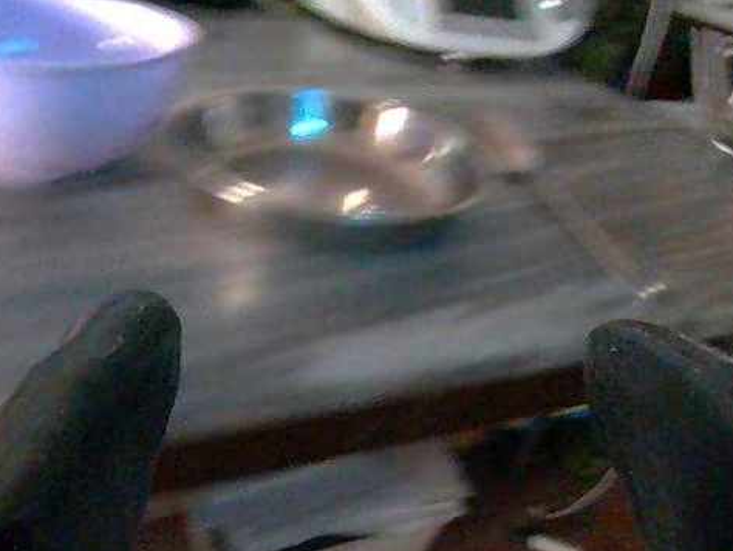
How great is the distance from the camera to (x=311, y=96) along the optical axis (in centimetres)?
36.5

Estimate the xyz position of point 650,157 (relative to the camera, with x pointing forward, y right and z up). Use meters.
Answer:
(0.519, 0.227, 0.094)

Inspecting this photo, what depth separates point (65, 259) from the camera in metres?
0.262

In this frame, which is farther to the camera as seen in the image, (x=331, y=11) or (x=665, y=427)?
(x=331, y=11)

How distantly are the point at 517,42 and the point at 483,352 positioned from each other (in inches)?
19.42

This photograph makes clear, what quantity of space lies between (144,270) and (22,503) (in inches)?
8.72

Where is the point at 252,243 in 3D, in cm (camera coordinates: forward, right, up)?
(29.6, -5.3, 1.5)

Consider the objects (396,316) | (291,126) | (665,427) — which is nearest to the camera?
(665,427)

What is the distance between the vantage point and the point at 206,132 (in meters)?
0.339

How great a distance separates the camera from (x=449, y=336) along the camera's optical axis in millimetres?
277

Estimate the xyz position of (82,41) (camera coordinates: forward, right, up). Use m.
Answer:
(0.345, -0.156, 0.129)

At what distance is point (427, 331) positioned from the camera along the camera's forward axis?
27.4 cm

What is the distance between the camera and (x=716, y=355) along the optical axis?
8.2 centimetres

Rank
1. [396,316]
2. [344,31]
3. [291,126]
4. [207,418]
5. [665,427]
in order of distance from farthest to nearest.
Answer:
[344,31], [291,126], [396,316], [207,418], [665,427]

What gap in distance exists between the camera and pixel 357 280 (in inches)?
11.55

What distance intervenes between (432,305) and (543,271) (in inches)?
3.12

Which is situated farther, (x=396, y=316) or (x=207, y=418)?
(x=396, y=316)

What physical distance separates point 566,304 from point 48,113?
0.251m

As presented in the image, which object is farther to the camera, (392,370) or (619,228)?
(619,228)

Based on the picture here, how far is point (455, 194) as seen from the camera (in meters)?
0.342

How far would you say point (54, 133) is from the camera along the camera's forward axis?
0.882 ft

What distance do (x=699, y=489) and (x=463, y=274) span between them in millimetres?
243

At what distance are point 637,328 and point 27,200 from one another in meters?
0.283
